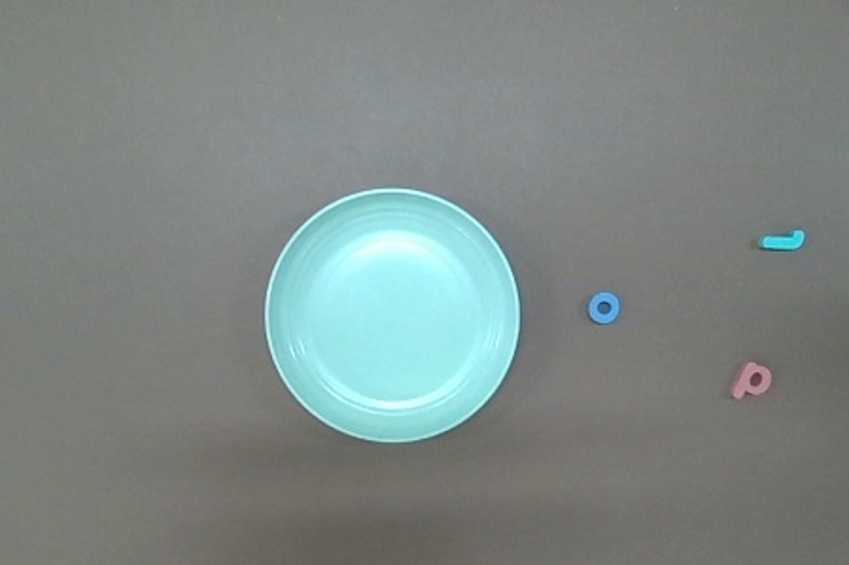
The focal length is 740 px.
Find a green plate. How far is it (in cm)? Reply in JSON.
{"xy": [390, 291], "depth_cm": 58.2}
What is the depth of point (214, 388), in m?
0.600
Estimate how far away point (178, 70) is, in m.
0.561
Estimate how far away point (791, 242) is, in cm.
57.7
